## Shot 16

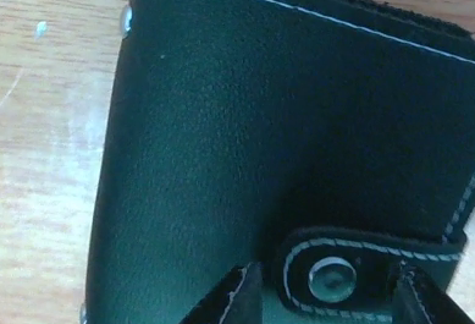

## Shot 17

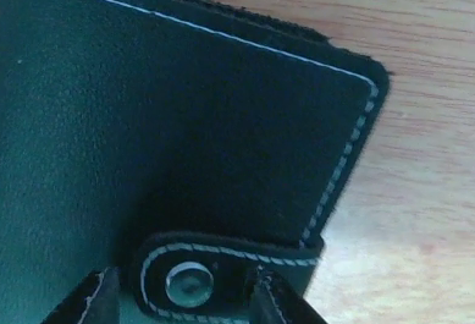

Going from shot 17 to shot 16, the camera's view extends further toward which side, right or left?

left

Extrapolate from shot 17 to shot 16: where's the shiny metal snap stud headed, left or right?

right

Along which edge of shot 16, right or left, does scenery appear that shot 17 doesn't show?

left

